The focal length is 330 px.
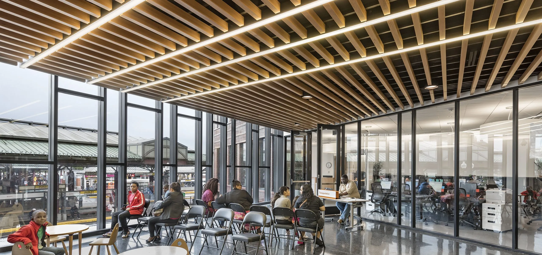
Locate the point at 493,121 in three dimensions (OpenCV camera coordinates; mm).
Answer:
(4473, -124, 6566)

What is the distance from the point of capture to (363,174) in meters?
9.80

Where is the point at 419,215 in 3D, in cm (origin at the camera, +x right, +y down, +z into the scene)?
(364, 216, 800)

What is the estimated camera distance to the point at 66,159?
22.3ft

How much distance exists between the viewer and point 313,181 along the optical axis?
11.7m

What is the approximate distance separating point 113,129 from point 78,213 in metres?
1.99

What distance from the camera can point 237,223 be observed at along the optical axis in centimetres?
696

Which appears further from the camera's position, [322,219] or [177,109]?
[177,109]

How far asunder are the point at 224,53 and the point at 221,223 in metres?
4.80

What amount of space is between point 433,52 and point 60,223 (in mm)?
7545

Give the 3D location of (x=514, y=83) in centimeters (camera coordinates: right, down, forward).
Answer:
(450, -81, 602)

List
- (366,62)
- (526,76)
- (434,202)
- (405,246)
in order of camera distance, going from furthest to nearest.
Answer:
(434,202) → (405,246) → (526,76) → (366,62)

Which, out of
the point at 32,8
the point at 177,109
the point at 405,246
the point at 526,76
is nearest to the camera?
the point at 32,8

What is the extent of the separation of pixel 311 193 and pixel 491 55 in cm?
382

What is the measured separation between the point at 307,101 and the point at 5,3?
17.2 ft

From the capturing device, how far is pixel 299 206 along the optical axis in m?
6.48

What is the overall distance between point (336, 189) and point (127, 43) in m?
8.23

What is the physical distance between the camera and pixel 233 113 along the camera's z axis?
8.53m

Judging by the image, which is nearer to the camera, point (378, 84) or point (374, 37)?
point (374, 37)

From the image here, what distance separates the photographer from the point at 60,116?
675 cm

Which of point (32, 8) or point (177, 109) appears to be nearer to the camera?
point (32, 8)

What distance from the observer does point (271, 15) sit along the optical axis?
309cm

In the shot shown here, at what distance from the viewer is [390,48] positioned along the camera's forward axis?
406 cm
